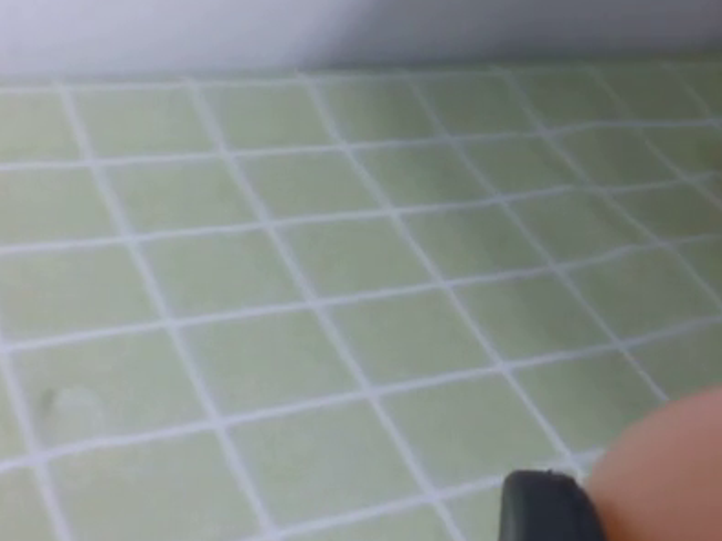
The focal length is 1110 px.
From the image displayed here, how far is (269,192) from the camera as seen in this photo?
1.452 feet

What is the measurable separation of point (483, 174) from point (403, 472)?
0.19 m

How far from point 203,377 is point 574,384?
0.425ft

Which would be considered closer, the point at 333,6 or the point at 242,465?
the point at 242,465

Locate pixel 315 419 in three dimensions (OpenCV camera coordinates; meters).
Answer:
(-0.014, 0.047, 0.345)

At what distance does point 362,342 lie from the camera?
38.0cm

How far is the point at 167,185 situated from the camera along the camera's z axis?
433mm

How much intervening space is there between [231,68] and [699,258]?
8.65 inches

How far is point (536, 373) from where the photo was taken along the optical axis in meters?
0.39

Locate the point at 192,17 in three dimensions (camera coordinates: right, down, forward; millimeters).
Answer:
(-71, -106, 475)

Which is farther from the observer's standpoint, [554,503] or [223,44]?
[223,44]

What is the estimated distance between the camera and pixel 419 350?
0.38m

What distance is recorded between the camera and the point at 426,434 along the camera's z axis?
1.151 feet

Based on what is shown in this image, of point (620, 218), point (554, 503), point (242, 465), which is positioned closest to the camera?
point (554, 503)

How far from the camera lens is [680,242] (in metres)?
0.48

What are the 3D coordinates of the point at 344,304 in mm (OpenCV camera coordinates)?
(-6, 12, 394)

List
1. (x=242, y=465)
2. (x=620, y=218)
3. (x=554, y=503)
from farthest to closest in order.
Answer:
(x=620, y=218) → (x=242, y=465) → (x=554, y=503)

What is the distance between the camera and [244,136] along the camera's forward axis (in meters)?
0.47

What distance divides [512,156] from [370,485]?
8.75 inches

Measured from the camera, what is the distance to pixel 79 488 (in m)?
0.30

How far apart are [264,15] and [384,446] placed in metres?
0.23

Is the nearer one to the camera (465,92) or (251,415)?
(251,415)

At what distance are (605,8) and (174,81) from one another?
0.23 m
